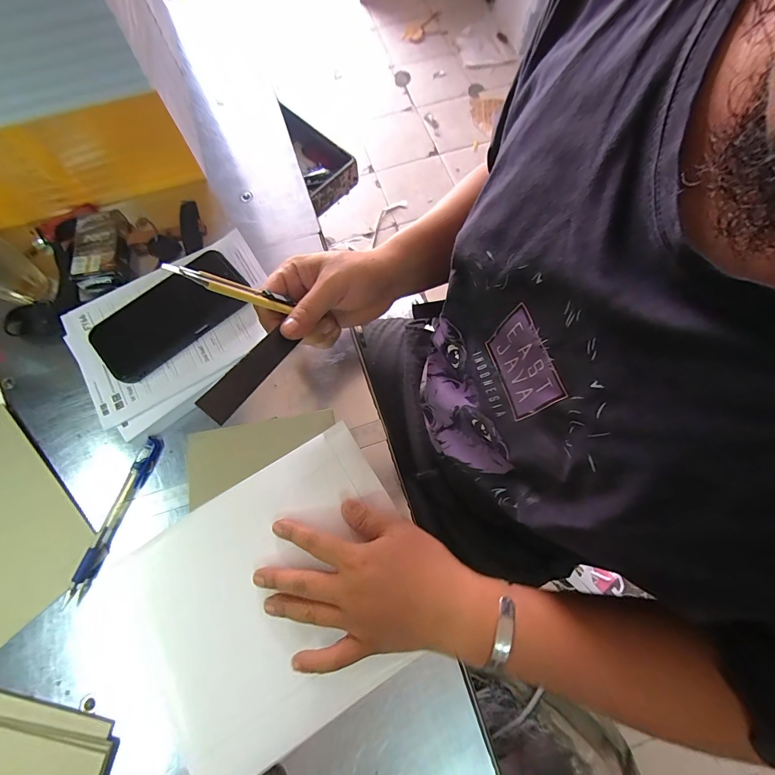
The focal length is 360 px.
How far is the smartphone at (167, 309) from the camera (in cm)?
39.9
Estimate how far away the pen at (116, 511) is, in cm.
35.6
